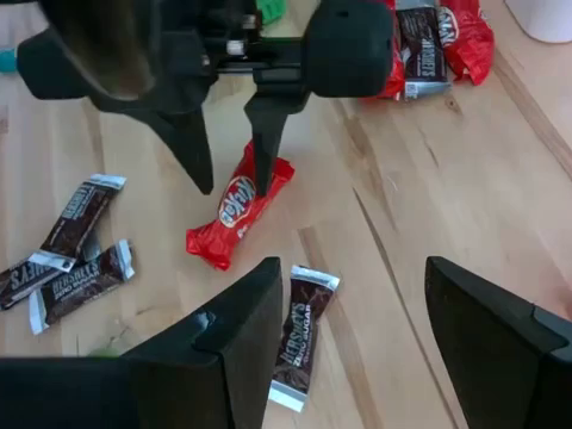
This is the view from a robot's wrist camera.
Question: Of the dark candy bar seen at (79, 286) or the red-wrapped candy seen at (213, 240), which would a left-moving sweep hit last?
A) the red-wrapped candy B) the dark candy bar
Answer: B)

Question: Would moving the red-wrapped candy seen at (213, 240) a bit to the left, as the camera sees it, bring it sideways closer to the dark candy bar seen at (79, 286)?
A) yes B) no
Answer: A)

